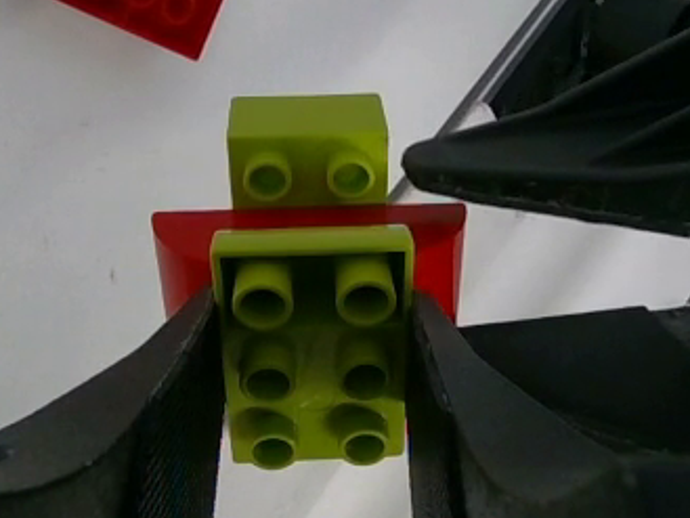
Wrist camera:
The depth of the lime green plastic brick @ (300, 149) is 15.7 cm.
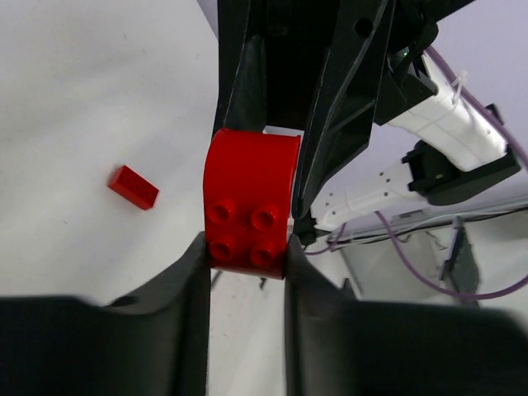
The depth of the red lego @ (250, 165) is 11.2 cm.
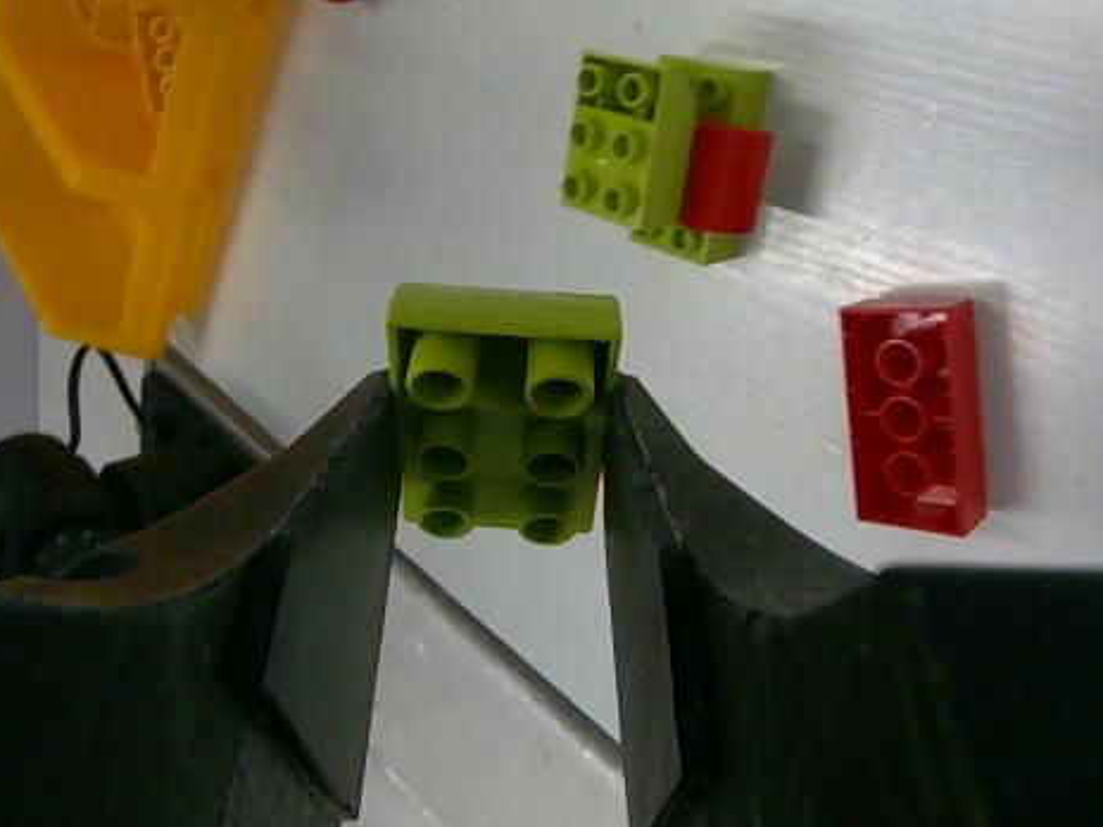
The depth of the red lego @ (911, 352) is 25.9 cm.
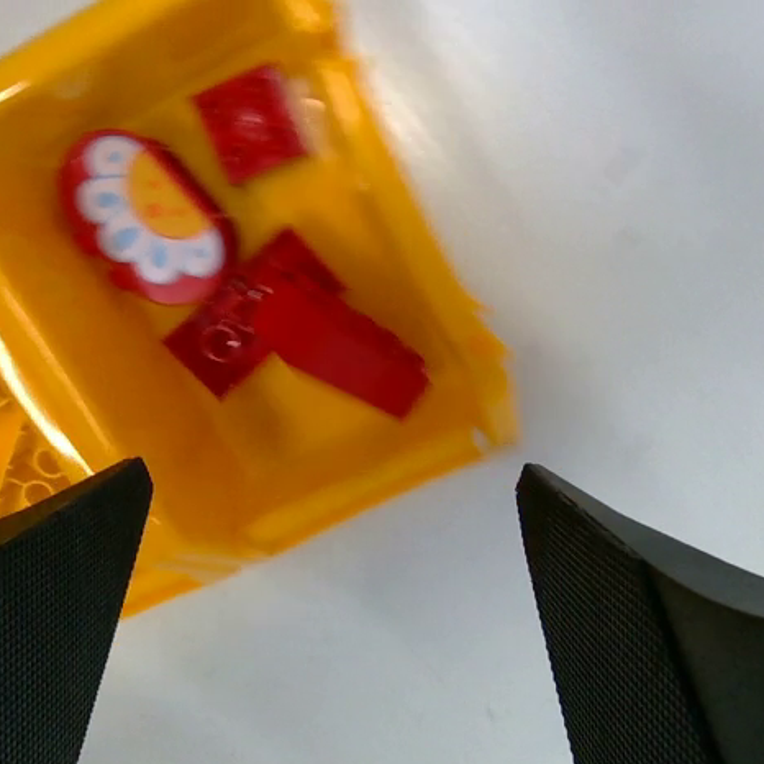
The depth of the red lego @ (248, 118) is 23.6 cm.
